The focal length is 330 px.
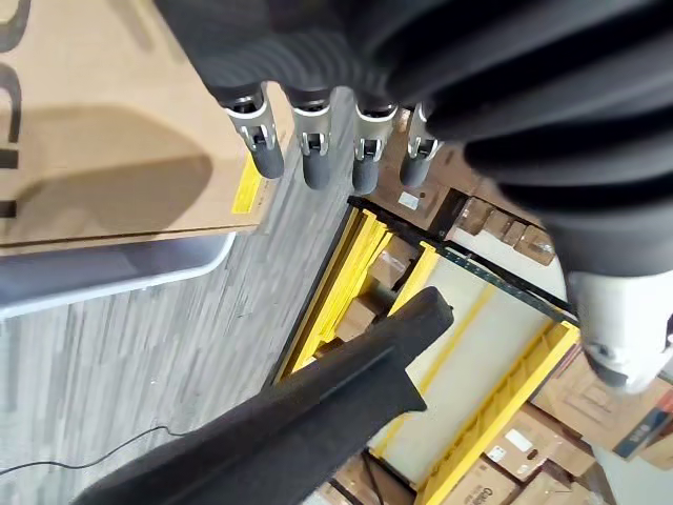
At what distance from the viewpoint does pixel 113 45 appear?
0.616ft

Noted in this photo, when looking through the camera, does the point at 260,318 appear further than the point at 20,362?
Yes

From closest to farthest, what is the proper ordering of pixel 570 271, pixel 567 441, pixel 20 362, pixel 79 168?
1. pixel 570 271
2. pixel 79 168
3. pixel 20 362
4. pixel 567 441

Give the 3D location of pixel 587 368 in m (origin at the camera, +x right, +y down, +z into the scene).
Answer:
(1.080, 0.427, 1.452)

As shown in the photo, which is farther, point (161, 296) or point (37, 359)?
point (161, 296)

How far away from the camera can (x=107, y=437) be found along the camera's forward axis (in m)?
1.22

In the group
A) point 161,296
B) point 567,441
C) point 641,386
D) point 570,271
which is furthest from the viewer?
point 567,441

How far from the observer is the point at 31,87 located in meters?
0.17

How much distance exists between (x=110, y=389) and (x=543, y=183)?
1.38 m

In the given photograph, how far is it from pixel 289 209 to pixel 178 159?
3.510ft

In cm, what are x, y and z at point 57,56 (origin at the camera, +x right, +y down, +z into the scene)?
(-15.1, -11.4, 17.1)

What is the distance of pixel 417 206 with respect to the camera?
5.406 ft

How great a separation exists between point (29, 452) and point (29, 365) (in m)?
0.38

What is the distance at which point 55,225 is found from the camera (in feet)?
0.72

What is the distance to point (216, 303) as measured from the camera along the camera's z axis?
4.214 ft

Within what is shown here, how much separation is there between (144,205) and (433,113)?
0.27m

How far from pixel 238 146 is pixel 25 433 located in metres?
1.16

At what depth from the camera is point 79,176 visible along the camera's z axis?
0.21 metres

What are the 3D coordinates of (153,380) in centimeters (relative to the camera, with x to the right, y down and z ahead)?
(-72.0, 40.9, 124.4)

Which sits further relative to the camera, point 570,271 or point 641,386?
point 641,386

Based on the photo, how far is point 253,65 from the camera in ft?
0.25

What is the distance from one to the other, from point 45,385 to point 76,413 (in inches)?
8.06

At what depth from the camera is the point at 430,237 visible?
1610 mm
